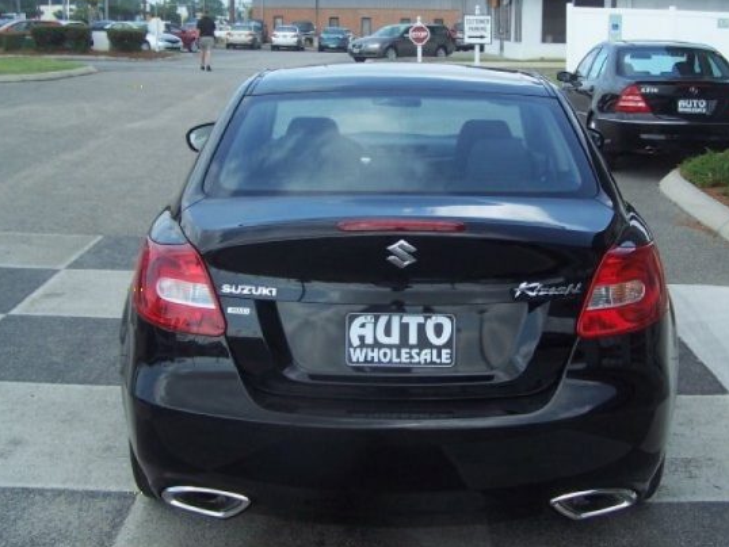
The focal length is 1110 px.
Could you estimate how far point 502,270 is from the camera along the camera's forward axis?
10.8 feet

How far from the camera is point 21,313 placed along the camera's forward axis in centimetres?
660

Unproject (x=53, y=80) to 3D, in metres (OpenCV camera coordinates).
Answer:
(-7.09, -4.41, 25.42)

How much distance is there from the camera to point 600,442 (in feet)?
10.9

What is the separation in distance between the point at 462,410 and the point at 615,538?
1027mm

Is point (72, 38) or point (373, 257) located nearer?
point (373, 257)

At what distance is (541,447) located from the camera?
3.24m

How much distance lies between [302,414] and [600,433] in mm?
884

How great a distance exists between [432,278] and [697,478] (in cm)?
175

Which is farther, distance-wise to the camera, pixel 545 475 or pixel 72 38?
pixel 72 38

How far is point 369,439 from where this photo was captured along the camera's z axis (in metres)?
3.19

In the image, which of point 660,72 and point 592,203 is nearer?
point 592,203

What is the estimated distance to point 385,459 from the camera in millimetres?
3196

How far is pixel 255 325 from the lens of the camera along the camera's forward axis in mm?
3308

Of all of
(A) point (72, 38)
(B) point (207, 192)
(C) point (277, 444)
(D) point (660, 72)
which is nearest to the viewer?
(C) point (277, 444)

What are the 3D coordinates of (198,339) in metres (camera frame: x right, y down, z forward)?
(-0.50, 0.20, 3.36)

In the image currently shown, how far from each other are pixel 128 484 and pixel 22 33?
41518 millimetres

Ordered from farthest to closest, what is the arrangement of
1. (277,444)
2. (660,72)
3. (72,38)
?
(72,38)
(660,72)
(277,444)

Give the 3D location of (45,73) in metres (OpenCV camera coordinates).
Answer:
(-7.35, -4.60, 25.66)

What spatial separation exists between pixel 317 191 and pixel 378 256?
1.93 ft

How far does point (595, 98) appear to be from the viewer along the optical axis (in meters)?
12.6

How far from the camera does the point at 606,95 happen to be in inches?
481

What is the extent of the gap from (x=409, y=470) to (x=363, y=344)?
15.2 inches
